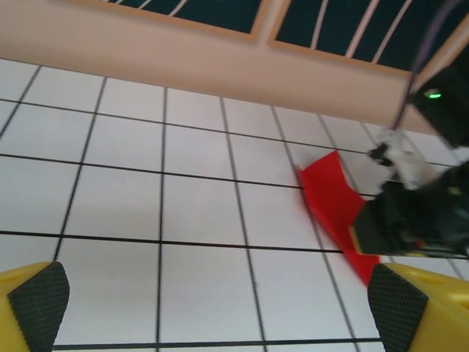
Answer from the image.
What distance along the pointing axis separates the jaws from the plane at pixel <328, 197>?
12.0 in
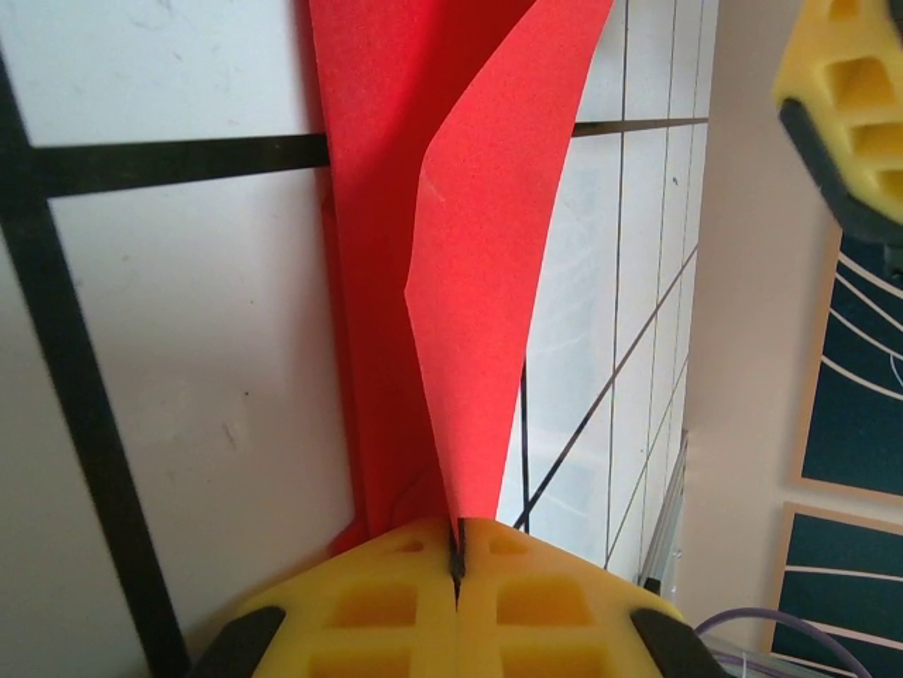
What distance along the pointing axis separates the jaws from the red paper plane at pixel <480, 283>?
1.2 in
